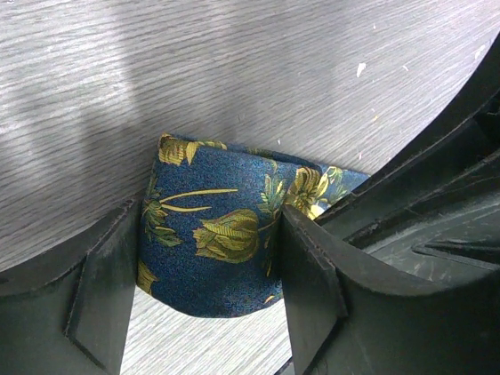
Give the distance from the end effector fingertips to the fabric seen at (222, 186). Answer: Around 35 mm.
